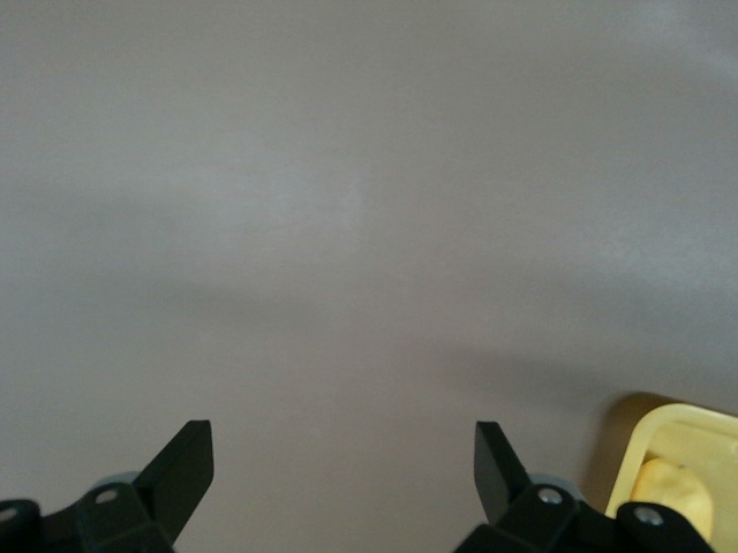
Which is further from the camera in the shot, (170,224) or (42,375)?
(42,375)

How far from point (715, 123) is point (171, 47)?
47.9cm

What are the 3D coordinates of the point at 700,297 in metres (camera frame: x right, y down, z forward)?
(0.270, 0.014, 0.365)

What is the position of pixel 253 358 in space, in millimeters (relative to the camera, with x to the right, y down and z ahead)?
(-116, 75, 433)

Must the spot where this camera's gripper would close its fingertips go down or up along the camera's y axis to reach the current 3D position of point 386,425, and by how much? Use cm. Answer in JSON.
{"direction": "down", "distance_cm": 7.3}

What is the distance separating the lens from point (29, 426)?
475 millimetres

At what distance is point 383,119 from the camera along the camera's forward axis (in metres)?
0.40

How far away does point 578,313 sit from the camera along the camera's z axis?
0.38 metres

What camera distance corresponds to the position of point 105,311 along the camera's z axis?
452 mm

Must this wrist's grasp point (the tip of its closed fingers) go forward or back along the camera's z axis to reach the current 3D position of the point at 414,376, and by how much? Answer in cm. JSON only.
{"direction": "forward", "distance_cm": 24.6}

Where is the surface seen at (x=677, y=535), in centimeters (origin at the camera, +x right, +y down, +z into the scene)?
(6.3, 5.2, 9.1)

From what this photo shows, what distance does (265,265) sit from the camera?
426 millimetres

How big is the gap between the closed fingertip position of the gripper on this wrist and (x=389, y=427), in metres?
0.27

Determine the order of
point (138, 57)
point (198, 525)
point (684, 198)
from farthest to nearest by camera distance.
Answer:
point (198, 525), point (138, 57), point (684, 198)

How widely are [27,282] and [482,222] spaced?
464mm

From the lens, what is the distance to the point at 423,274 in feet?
1.32

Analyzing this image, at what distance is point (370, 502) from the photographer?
426mm

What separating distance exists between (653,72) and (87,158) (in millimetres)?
519

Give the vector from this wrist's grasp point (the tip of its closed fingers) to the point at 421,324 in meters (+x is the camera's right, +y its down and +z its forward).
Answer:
(0.055, -0.023, 0.241)

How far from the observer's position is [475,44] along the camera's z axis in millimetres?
380

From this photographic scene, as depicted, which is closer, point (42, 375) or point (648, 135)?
point (648, 135)

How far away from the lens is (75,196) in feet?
1.46

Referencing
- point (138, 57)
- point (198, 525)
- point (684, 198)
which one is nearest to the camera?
point (684, 198)

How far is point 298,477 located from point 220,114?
35.5 centimetres

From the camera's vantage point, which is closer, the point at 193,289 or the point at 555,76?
the point at 555,76

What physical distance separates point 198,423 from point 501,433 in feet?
0.32

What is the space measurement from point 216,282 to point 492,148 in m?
0.28
